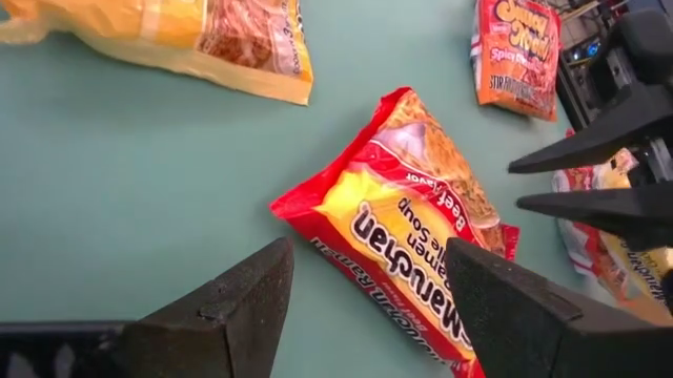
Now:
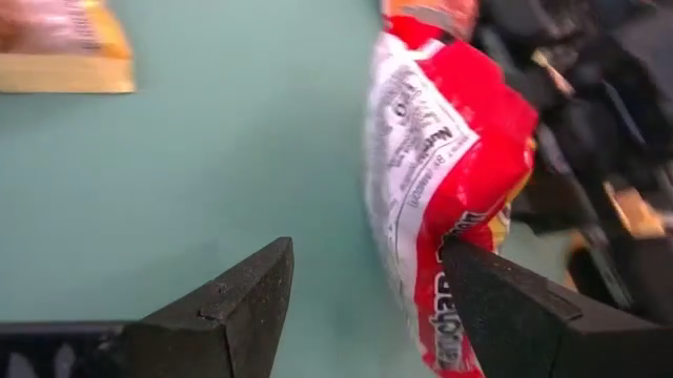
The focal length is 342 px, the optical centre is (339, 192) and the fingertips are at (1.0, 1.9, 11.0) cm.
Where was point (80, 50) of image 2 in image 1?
[291, 73]
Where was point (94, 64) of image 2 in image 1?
[294, 83]
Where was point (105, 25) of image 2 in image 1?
[303, 58]
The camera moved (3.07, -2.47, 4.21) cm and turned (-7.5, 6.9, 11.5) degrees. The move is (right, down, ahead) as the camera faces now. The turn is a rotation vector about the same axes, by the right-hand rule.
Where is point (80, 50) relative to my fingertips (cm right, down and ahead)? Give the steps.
In image 1: (291, 73)
Lens distortion: small
With the camera's turn undone = (291, 73) rotated by (7.5, -6.9, -11.5) degrees = (215, 34)
Parallax in x = 215 - 80 = 135 px
Pixels from centre = 215 - 339 = -124 px
Depth = (focal length × move right - pixels from centre × move ahead) / parallax = (342 × 3.07 - (-124) × 4.21) / 135 = (1049.94 - (-522.04)) / 135 = 1571.98 / 135 = 11.6 cm
Right of the camera = (x - centre x) × depth / focal length = (80 - 339) × 11.6 / 342 = -8.8 cm
Down from the camera = (y - centre y) × depth / focal length = (50 - 192) × 11.6 / 342 = -4.8 cm
From the fingertips = (right, down, depth) - fingertips = (-8.8, -4.8, 11.6) - (1.0, 1.9, 11.0) = (-9.8, -6.7, 0.6) cm
Between the fingers? no
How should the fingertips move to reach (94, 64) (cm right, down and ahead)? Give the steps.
In image 1: (294, 83)
Lens distortion: small
With the camera's turn undone = (294, 83) rotated by (7.5, -6.9, -11.5) degrees = (220, 44)
Parallax in x = 220 - 94 = 126 px
Pixels from centre = 220 - 339 = -119 px
Depth = (focal length × move right - pixels from centre × move ahead) / parallax = (342 × 3.07 - (-119) × 4.21) / 126 = (1049.94 - (-500.99)) / 126 = 1550.93 / 126 = 12.3 cm
Right of the camera = (x - centre x) × depth / focal length = (94 - 339) × 12.3 / 342 = -8.8 cm
Down from the camera = (y - centre y) × depth / focal length = (64 - 192) × 12.3 / 342 = -4.6 cm
From the fingertips = (right, down, depth) - fingertips = (-8.8, -4.6, 12.3) - (1.0, 1.9, 11.0) = (-9.8, -6.5, 1.3) cm
Between the fingers? no
